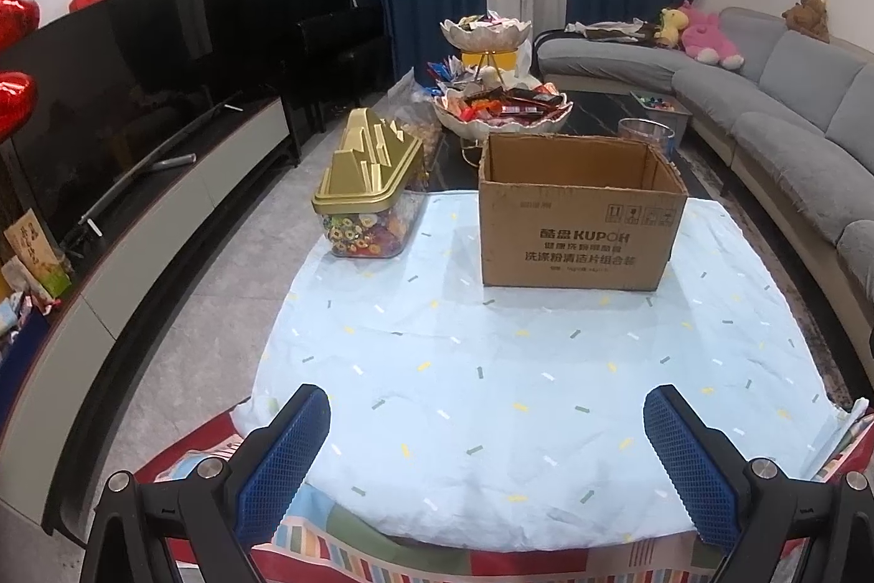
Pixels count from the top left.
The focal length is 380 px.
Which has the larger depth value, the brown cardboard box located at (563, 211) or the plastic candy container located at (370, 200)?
plastic candy container

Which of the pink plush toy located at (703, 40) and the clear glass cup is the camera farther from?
pink plush toy

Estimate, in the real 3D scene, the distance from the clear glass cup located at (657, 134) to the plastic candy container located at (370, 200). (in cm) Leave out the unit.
47.7

